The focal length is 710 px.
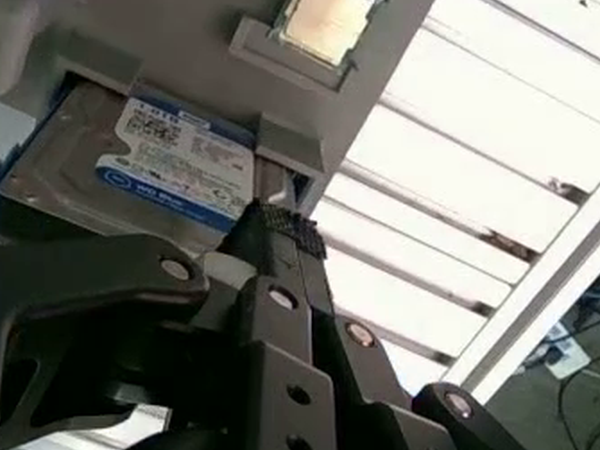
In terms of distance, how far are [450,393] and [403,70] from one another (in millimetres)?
252

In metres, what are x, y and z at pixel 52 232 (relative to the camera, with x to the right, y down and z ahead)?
(-0.074, 0.002, 0.209)

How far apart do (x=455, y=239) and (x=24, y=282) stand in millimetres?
330

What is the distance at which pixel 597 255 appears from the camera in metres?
0.403

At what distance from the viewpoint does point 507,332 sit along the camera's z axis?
0.427 meters

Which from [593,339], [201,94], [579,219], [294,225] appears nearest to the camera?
[294,225]

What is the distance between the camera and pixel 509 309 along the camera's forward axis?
41.8 centimetres

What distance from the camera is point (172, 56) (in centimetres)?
33.4

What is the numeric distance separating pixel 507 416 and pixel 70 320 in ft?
5.189

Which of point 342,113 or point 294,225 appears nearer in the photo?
point 294,225

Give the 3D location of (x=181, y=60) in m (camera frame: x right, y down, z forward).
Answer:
(-0.055, -0.076, 0.334)

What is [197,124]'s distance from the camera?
318 mm

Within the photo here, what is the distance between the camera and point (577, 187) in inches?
15.13

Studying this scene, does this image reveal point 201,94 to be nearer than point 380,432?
No

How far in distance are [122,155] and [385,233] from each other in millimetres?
178

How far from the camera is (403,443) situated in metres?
0.094

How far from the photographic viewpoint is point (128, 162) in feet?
0.833

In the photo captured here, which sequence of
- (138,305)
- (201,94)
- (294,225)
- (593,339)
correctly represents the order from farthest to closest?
(593,339) > (201,94) > (294,225) > (138,305)

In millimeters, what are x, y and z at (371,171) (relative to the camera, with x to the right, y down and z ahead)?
(36, -27, 375)

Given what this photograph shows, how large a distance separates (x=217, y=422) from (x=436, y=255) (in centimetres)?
31.4

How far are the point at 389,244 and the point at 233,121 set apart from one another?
4.39 inches

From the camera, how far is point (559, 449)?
1.586 m

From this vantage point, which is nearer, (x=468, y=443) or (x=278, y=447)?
(x=278, y=447)
